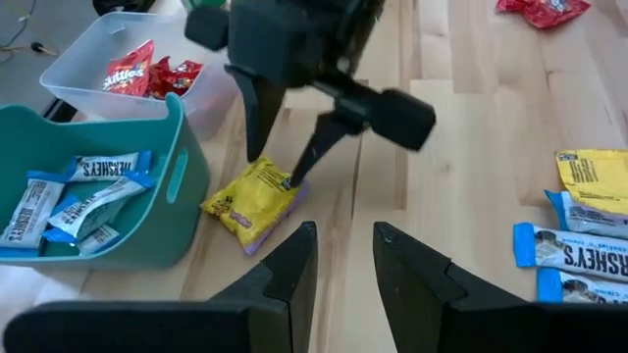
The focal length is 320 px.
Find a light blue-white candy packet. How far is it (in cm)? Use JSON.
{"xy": [88, 214], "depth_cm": 26.7}
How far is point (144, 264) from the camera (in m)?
0.239
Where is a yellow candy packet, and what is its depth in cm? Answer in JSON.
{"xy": [258, 199], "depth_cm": 26.9}
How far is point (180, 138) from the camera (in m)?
0.240
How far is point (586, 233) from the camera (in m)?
0.225
